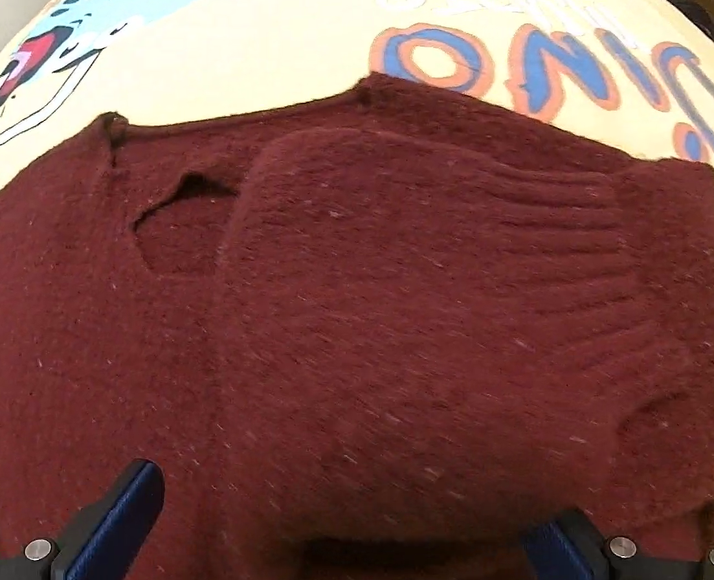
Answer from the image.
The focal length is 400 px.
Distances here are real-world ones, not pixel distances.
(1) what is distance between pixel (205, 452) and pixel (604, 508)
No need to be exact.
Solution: 0.15 m
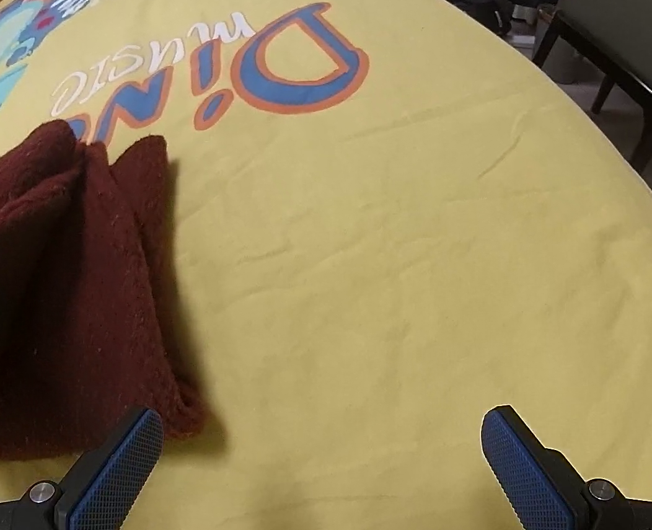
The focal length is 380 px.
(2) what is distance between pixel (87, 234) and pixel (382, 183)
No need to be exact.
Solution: 0.20 m
